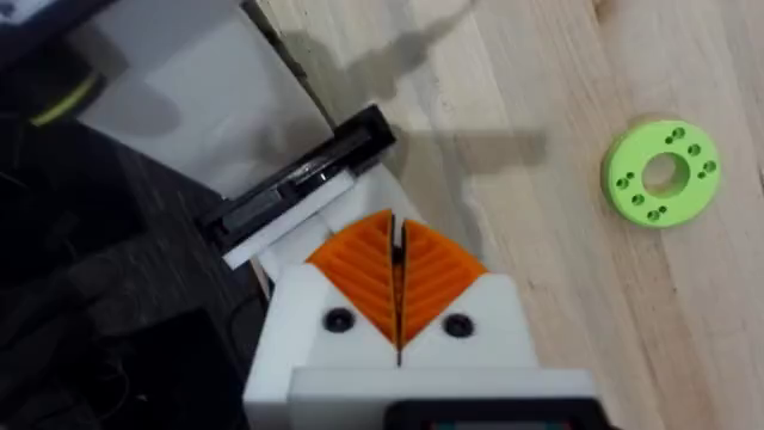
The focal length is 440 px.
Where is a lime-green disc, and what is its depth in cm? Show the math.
Pixel: (661, 207)
Opposite edges: (603, 174), (719, 174)
Span in pixels = 719 − 603 = 116 px
Actual span ≈ 9.0 cm
Distance = focal length × actual span / span in pixels = 440 × 9.0 / 116 = 34.1 cm
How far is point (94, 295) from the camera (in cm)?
139.7
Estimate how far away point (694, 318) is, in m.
0.394
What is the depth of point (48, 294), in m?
1.370
